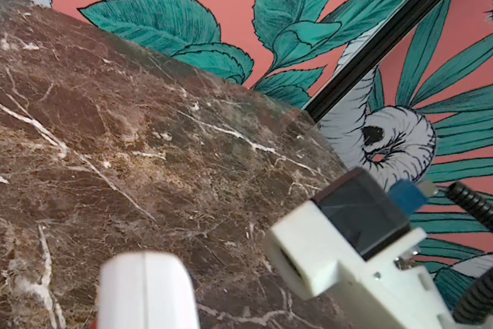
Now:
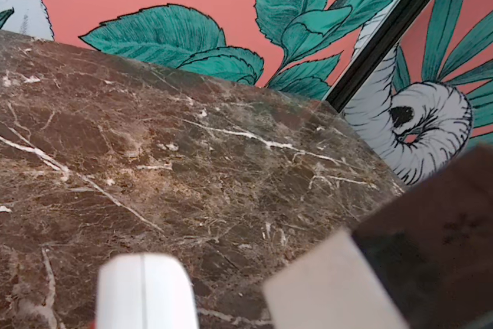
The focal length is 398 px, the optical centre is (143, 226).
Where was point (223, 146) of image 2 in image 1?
[213, 142]
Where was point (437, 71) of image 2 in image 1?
[410, 97]
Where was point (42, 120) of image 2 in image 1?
[40, 90]
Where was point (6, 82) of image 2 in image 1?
[5, 45]
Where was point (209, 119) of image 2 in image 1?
[201, 113]
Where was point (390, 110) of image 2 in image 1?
[363, 128]
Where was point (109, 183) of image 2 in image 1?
[105, 165]
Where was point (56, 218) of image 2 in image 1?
[53, 195]
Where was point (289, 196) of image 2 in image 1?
[270, 199]
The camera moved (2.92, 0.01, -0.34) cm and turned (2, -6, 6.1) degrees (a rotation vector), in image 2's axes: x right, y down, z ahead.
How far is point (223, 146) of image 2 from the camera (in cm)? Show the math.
Same point in image 1: (213, 142)
Lens distortion: small, but non-square pixels can throw off triangulation
Estimated depth ≈ 48.0 cm
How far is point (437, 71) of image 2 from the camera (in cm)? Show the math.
Same point in image 1: (410, 97)
Lens distortion: small, but non-square pixels can throw off triangulation
Estimated depth ≈ 67.1 cm
